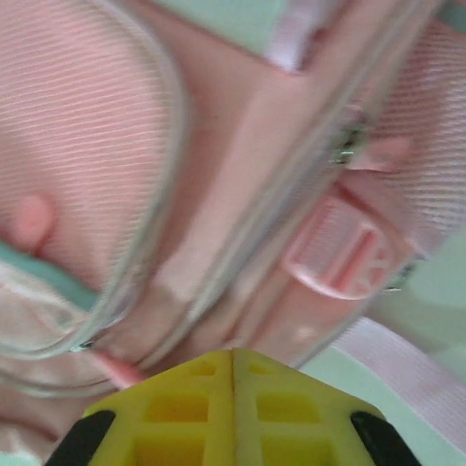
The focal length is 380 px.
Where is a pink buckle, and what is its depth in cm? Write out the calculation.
Position in the image: (340, 254)
Opposite edges: (302, 228), (385, 281)
Size in pixels = √((385 − 302)² + (281 − 228)²) = 98 px
Physical size ≈ 3.4 cm
Distance from the camera = focal length × physical size ÷ size in pixels = 380 × 3.4 ÷ 98 = 13.2 cm
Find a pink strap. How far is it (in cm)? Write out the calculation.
Position in the image: (448, 405)
Opposite edges: (424, 419), (456, 379)
Size in pixels = √((456 − 424)² + (419 − 379)²) = 51 px
Physical size ≈ 2.6 cm
Distance from the camera = focal length × physical size ÷ size in pixels = 380 × 2.6 ÷ 51 = 19.4 cm
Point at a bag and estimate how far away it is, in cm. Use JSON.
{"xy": [75, 217], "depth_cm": 13.6}
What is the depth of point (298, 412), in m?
0.073
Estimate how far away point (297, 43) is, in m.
0.112
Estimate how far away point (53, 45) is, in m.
0.136
